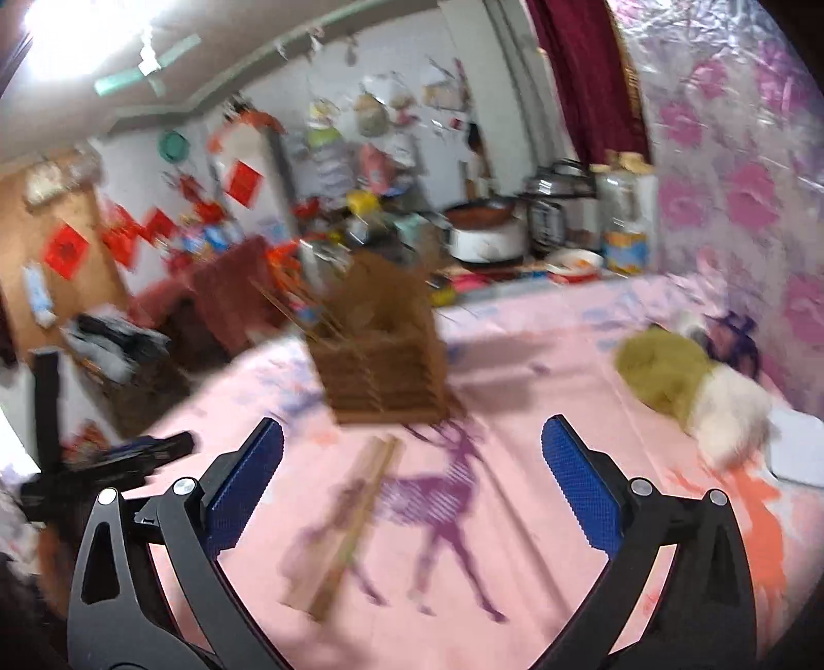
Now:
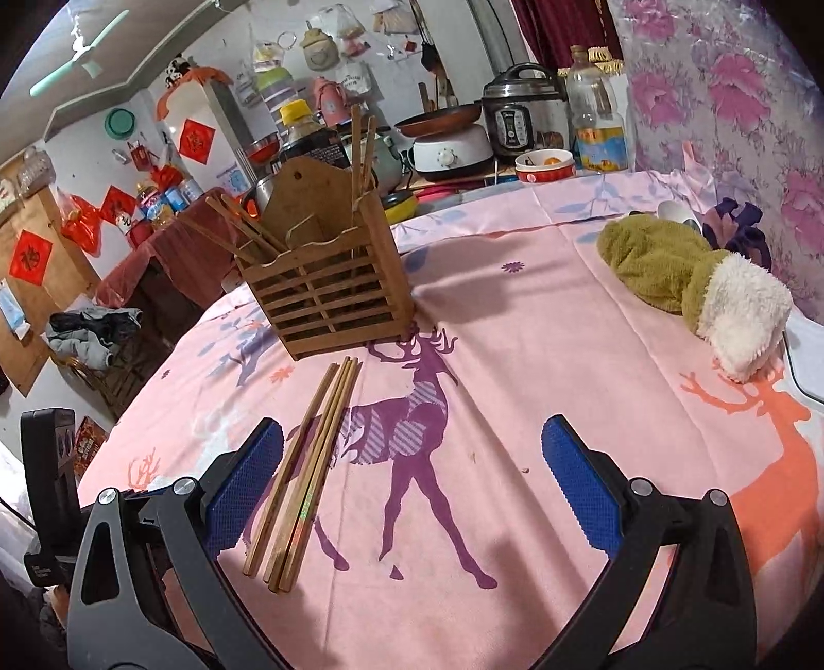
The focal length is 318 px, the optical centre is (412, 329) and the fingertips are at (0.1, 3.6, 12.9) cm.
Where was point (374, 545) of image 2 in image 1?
[408, 588]
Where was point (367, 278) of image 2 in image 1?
[416, 370]
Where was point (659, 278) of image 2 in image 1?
[660, 388]
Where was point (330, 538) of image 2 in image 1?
[371, 581]
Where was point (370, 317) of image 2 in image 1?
[415, 404]
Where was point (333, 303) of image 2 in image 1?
[384, 387]
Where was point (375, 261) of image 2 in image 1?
[426, 358]
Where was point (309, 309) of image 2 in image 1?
[363, 389]
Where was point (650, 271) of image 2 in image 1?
[652, 382]
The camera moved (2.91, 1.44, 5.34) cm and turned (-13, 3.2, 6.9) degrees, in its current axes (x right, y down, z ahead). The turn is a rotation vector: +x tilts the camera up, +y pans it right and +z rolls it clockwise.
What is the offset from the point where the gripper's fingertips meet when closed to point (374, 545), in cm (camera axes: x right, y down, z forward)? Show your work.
Same point in image 1: (408, 588)
Lens distortion: too large to triangulate
Estimated depth ~ 15.3 cm
Right of the camera ~ -2.2 cm
Down from the camera ~ 12.5 cm
Offset = (right, down, depth) - fingertips = (-2.2, 12.5, 15.3) - (0.1, 3.6, 12.9) = (-2.3, 8.9, 2.4) cm
Would the fingertips close on that exact spot? no
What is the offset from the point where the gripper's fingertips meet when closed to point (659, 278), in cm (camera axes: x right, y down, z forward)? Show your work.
Same point in image 1: (660, 388)
Lens distortion: too large to triangulate
Estimated depth ~ 19.0 cm
Right of the camera ~ 19.3 cm
Down from the camera ~ -4.0 cm
Offset = (right, down, depth) - fingertips = (19.3, -4.0, 19.0) - (0.1, 3.6, 12.9) = (19.2, -7.6, 6.1) cm
Would the fingertips close on that exact spot? no
